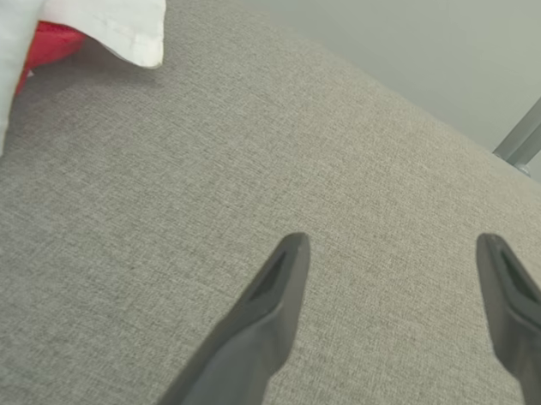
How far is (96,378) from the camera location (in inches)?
5.98

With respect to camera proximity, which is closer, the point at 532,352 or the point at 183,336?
the point at 532,352

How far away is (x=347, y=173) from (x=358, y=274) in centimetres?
7.2

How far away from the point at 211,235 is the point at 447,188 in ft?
0.562

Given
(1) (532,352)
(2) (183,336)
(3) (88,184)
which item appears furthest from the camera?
(3) (88,184)

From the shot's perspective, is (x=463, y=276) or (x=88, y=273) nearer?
(x=88, y=273)

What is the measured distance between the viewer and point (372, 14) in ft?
1.933

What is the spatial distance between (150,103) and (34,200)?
8.0 cm

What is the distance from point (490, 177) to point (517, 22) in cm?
33.2

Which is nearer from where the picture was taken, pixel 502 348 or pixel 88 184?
pixel 502 348

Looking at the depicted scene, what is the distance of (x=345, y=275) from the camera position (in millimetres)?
203

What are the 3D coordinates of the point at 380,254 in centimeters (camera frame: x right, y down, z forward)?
(5.8, 2.8, 21.8)

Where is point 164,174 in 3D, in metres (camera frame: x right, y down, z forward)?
(-0.047, -0.013, 0.213)

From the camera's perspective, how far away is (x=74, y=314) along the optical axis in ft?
0.535

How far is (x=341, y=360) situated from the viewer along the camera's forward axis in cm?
17.5

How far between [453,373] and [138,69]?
0.230m

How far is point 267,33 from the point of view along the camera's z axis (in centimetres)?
33.8

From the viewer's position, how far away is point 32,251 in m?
0.174

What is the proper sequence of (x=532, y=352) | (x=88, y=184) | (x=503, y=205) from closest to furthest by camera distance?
(x=532, y=352) < (x=88, y=184) < (x=503, y=205)

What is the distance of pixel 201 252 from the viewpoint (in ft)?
0.626

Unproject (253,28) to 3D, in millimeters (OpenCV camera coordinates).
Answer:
(-11, -130, 334)

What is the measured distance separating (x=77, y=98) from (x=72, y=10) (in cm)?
3.9

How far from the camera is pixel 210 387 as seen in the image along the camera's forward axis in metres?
0.071
